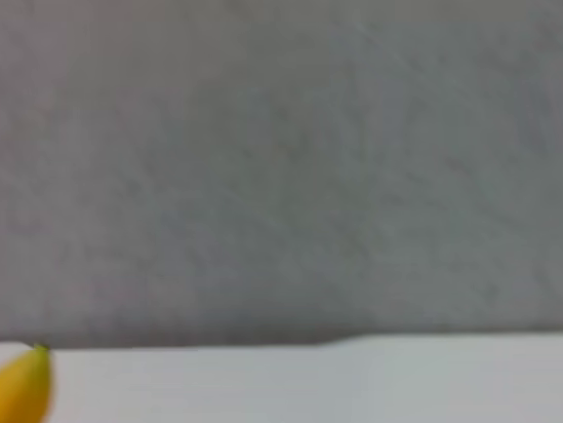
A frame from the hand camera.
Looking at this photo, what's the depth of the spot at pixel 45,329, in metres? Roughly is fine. Somewhere near 0.73 metres.
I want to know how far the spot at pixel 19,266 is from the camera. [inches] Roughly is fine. 28 inches, roughly.
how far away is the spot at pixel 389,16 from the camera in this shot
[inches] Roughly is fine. 21 inches.
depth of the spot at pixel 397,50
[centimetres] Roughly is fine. It's 56 centimetres away.
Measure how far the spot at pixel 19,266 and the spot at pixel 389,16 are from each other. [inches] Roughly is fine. approx 19 inches
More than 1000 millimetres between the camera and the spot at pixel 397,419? no
